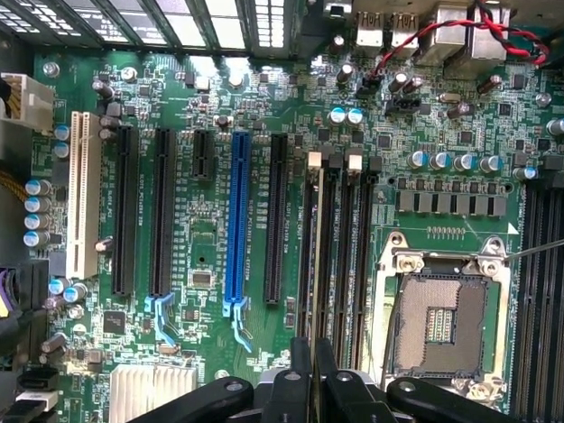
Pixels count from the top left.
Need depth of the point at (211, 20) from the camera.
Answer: 6.3 inches
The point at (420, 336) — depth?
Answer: 7.8 inches
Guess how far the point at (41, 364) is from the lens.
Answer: 7.7 inches
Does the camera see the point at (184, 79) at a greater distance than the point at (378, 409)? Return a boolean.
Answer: True
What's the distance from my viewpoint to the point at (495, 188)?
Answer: 7.8 inches
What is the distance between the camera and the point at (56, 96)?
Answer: 7.6 inches
